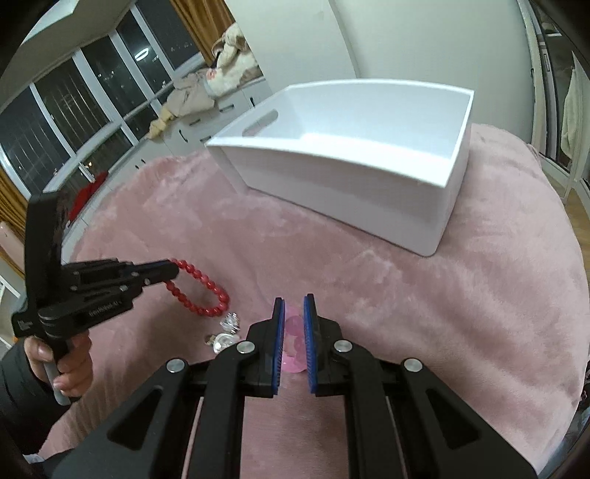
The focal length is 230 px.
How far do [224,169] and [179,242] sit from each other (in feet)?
0.441

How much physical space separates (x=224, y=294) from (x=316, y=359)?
0.586 feet

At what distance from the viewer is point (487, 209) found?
0.528ft

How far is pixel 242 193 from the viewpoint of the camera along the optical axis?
334 millimetres

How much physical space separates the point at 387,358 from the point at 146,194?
0.674 m

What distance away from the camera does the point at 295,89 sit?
30.4cm

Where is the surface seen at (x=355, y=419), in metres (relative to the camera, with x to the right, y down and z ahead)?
(0.015, 0.044, 0.044)

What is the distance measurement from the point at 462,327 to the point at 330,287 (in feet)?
0.372

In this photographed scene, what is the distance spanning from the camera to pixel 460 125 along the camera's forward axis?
0.573 ft

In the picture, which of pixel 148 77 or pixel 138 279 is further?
pixel 148 77

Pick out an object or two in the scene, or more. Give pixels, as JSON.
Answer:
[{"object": "pink bracelet", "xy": [293, 341]}]

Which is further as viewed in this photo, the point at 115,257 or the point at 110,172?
the point at 110,172

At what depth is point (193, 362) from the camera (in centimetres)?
19.8

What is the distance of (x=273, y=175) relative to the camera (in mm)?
245

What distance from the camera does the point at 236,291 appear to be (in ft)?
0.757

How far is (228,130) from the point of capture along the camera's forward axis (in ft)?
0.931

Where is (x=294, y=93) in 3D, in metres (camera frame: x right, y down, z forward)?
(-0.002, -0.250, 0.312)

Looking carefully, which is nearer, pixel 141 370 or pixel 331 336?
pixel 331 336
